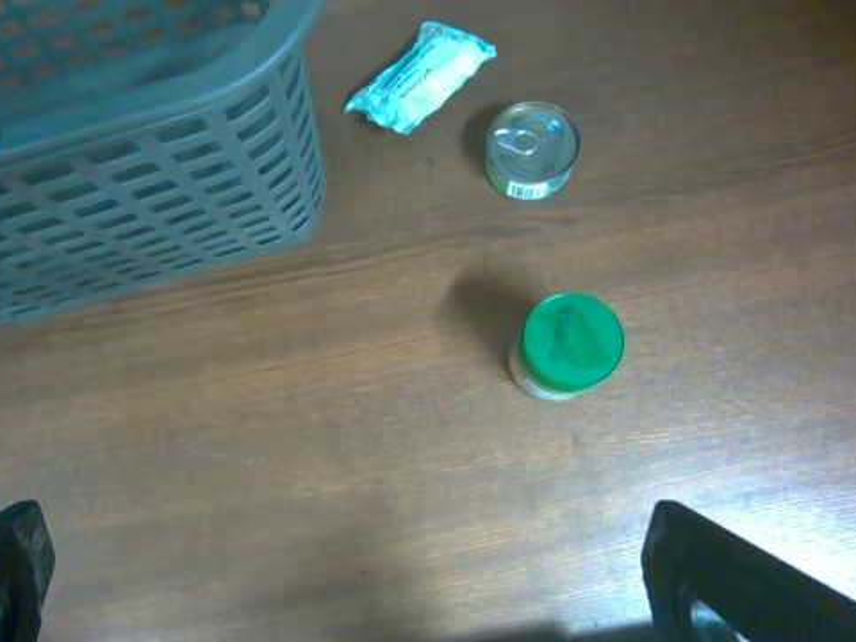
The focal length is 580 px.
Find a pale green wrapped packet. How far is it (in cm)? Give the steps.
Location: (421, 77)
Edges: (376, 122), (466, 33)
Size in the image = √((466 - 376)² + (122 - 33)²) = 127 px
Actual size ≈ 11.5 cm
Depth = focal length × actual size / size in the image = 580 × 11.5 / 127 = 52.5 cm
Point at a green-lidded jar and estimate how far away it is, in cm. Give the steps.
Location: (569, 345)
Edges: (522, 325), (615, 371)
Size in the image = √((615 - 522)² + (371 - 325)²) = 104 px
Actual size ≈ 6.6 cm
Depth = focal length × actual size / size in the image = 580 × 6.6 / 104 = 36.8 cm
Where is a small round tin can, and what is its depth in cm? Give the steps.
Location: (532, 147)
Edges: (532, 102), (532, 198)
Size in the image = 198 - 102 = 96 px
Actual size ≈ 8.1 cm
Depth = focal length × actual size / size in the image = 580 × 8.1 / 96 = 48.9 cm
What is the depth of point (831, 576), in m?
0.404
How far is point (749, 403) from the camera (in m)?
0.438
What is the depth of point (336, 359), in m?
0.490
